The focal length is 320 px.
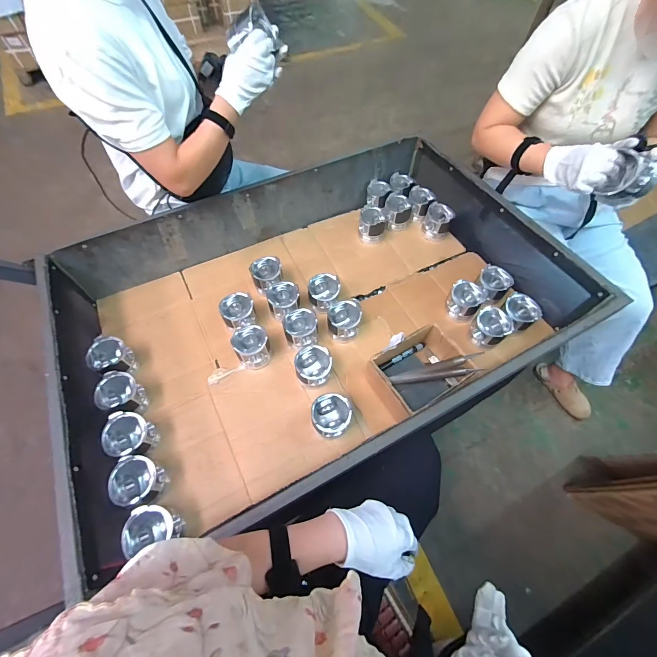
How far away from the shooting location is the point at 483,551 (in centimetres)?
94.7

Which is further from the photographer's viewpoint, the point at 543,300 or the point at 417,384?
the point at 543,300

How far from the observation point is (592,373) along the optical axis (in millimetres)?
1049

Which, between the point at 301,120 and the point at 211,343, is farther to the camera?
the point at 301,120

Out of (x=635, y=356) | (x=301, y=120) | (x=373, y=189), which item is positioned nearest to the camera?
(x=373, y=189)

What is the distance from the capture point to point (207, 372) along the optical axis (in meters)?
0.766

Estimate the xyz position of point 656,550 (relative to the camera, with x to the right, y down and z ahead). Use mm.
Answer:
(909, 615, 876)

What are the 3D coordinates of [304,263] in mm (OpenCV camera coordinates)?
(-72, -197, 954)

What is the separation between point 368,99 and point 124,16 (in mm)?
2201

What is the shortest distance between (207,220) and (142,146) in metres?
0.244

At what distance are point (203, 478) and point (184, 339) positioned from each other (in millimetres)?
344

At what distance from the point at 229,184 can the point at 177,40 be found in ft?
1.173

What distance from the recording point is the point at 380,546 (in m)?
0.380

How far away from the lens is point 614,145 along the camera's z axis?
614 millimetres

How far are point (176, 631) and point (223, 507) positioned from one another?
52.1 cm

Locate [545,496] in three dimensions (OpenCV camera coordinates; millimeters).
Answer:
(707, 548, 1031)

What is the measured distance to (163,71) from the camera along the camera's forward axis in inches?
25.00

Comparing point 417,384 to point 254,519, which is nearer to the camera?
point 254,519

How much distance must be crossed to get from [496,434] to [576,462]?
25.4 centimetres

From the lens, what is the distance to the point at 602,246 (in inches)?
34.48

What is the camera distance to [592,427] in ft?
3.743

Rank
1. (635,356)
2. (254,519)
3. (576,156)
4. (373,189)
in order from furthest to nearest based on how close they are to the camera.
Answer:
1. (635,356)
2. (373,189)
3. (576,156)
4. (254,519)

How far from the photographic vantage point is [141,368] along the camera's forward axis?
0.758 meters
